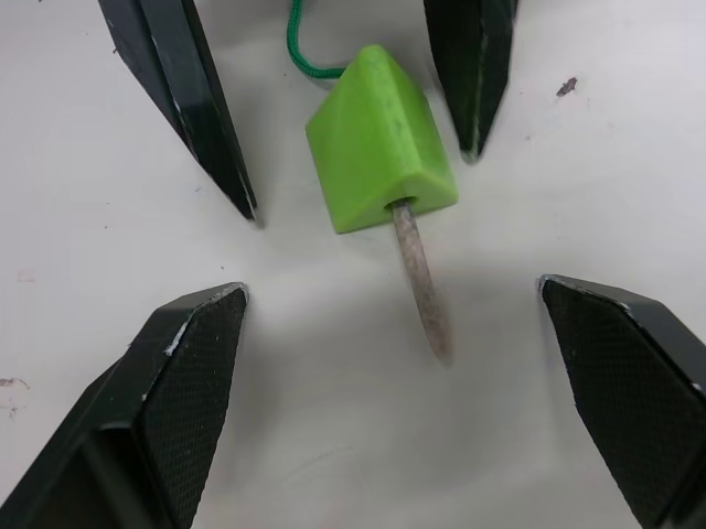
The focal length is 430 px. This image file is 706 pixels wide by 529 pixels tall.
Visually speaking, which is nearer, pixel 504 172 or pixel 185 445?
pixel 185 445

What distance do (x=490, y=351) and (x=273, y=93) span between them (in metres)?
0.086

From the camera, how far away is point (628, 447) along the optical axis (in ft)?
0.231

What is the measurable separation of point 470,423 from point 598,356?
3.2cm

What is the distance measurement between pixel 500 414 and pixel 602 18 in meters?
0.113

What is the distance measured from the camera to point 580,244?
4.15 inches

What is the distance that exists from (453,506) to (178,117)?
3.92 inches

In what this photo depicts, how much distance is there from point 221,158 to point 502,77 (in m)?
0.064

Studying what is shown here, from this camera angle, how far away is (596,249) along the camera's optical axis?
0.345ft

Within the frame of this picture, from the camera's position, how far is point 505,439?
0.095 metres

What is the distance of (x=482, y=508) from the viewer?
0.092 metres

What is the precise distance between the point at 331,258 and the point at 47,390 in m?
0.074

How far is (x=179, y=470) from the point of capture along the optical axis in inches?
2.62

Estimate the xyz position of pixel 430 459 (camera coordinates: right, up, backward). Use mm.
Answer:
(17, -44, -95)

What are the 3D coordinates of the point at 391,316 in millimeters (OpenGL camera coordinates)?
(9, -13, -102)

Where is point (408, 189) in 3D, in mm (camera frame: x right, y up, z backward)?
(12, 15, -90)

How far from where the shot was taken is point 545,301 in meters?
0.099

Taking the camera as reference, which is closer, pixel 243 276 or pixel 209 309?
pixel 209 309

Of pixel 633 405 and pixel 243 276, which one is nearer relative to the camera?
pixel 633 405

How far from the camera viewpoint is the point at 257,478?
95 millimetres

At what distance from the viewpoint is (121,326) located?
0.103 metres
